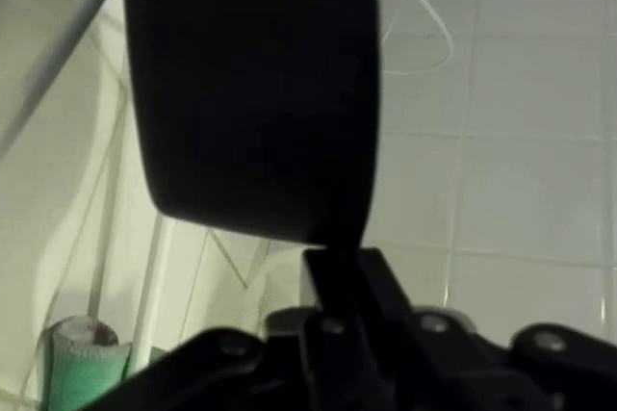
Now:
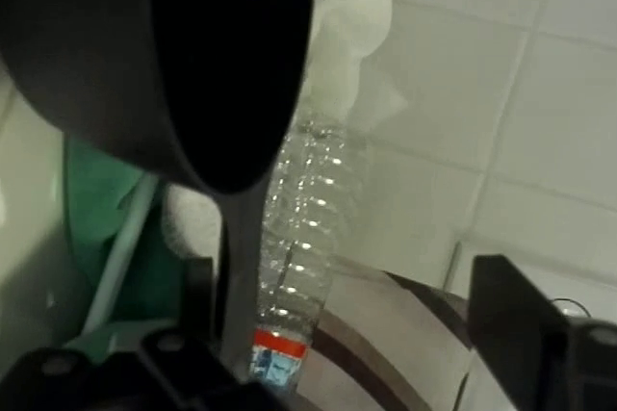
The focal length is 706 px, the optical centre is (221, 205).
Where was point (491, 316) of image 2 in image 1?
on the gripper
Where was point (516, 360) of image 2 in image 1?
on the gripper
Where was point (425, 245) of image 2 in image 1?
out of view
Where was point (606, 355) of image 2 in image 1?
on the gripper
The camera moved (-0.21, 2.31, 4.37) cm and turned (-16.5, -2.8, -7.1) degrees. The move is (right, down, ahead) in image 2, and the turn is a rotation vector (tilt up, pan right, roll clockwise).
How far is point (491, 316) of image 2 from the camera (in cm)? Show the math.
Match in image 1: it moves with the camera, so can't triangulate
Depth ≈ 15.3 cm
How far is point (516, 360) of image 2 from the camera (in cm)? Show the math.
Match in image 1: it moves with the camera, so can't triangulate
Depth ≈ 14.1 cm
